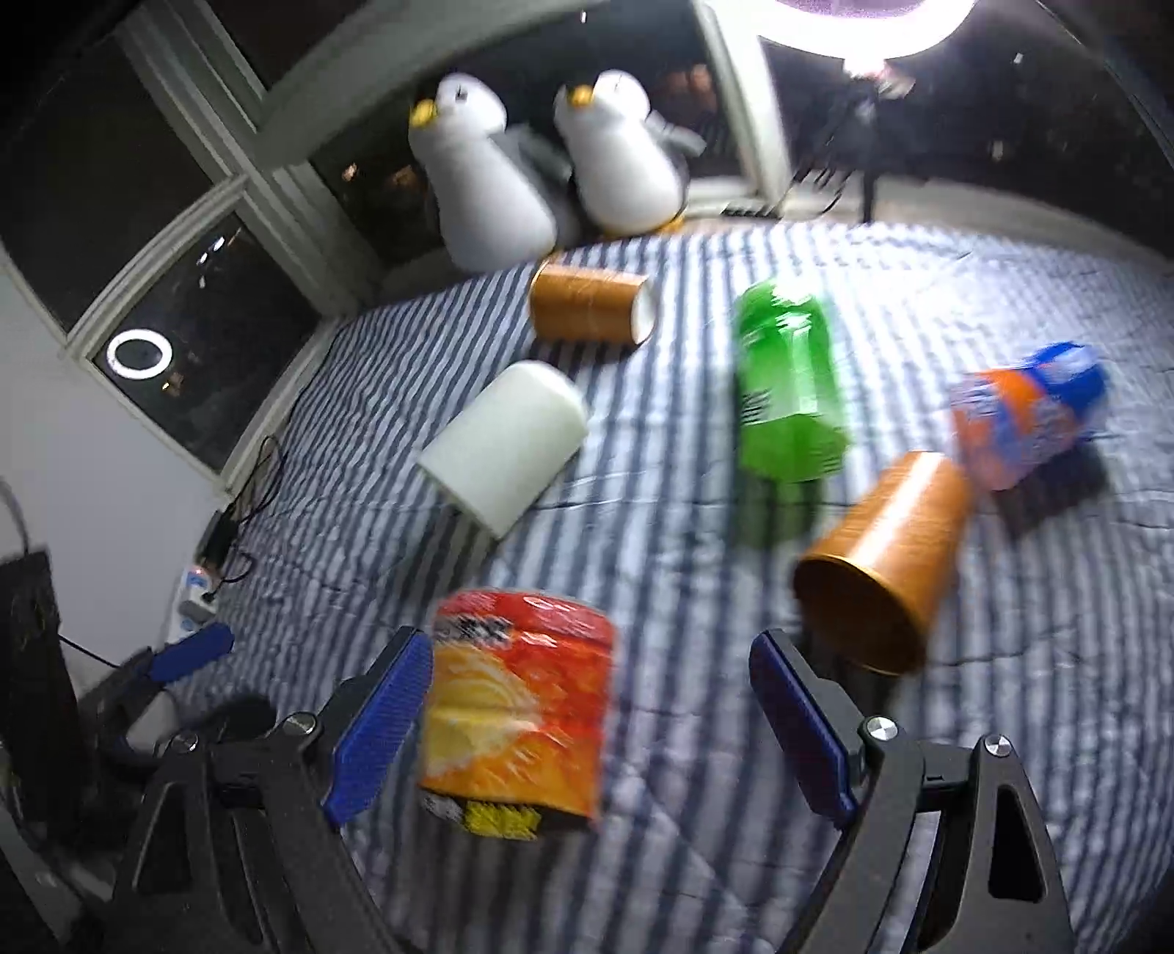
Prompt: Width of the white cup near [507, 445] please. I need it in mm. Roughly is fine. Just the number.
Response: 69

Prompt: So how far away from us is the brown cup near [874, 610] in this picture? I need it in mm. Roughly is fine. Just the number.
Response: 173

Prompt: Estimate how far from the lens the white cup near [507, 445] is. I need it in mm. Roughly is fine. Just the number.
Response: 255

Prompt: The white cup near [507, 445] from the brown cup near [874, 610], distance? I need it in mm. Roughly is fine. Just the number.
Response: 211

